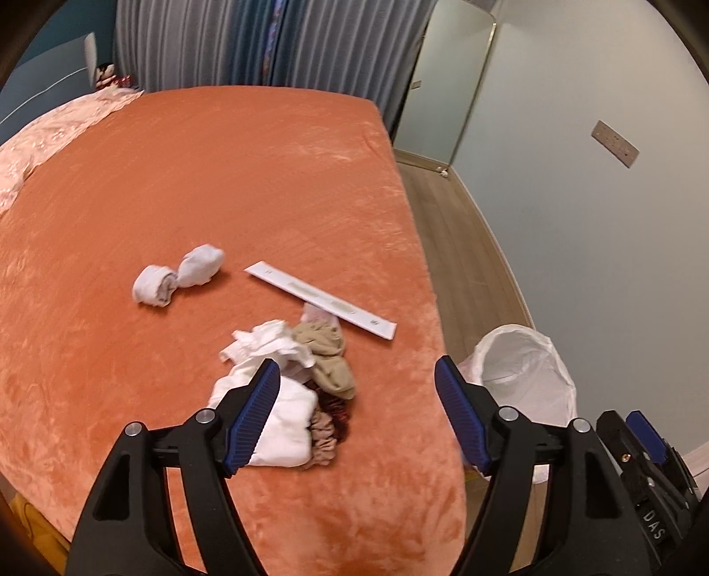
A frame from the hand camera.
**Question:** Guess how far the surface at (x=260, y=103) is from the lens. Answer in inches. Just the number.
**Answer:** 34.3

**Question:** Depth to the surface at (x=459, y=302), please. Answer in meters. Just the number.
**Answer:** 1.132

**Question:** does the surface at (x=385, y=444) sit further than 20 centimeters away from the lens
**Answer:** yes

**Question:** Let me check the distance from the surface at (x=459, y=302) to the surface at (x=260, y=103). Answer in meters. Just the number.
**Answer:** 1.193

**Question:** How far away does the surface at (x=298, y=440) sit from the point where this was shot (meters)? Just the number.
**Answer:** 0.218

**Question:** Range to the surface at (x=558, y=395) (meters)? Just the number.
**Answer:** 0.369

